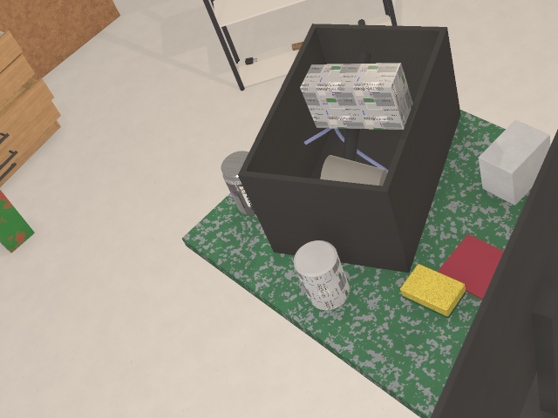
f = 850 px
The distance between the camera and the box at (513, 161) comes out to one hundred forty-three centimetres.
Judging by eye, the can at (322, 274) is one hundred thirty-seven centimetres from the camera.
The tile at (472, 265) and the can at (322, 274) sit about twenty-six centimetres from each other.
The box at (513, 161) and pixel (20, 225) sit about one hundred ninety-six centimetres from each other.
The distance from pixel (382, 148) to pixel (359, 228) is thirty centimetres.
